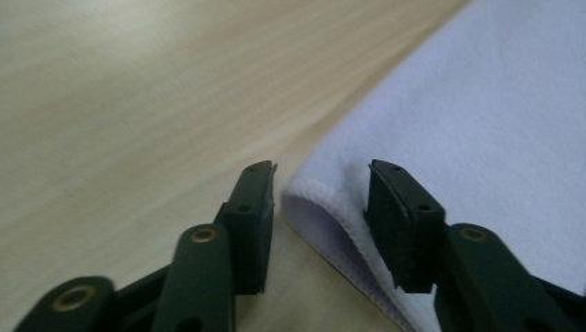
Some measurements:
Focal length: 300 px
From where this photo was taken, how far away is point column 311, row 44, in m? 0.166
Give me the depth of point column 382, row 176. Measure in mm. 90
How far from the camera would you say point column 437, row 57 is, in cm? 18.6
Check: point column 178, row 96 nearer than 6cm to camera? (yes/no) no
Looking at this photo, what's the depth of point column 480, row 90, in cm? 18.7
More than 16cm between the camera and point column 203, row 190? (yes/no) no
